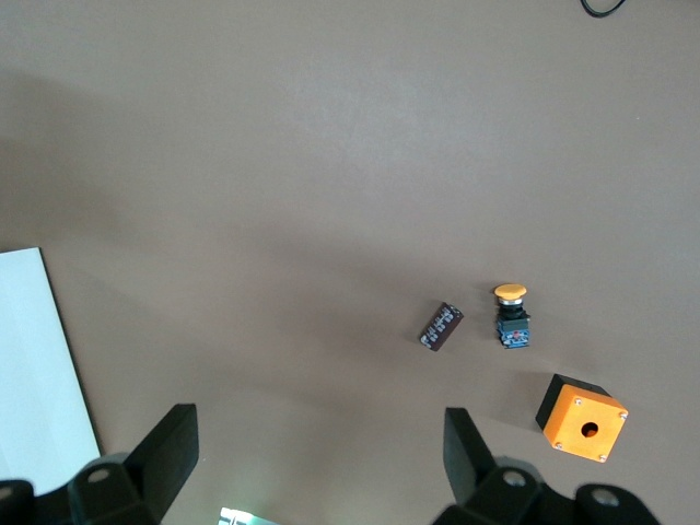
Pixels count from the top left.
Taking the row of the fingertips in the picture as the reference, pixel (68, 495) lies below it.
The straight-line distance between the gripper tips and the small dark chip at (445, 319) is 16 inches.
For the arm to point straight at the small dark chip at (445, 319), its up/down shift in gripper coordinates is 2 inches down.
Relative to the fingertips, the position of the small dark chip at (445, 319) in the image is higher.
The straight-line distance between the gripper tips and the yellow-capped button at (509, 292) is 17 inches.
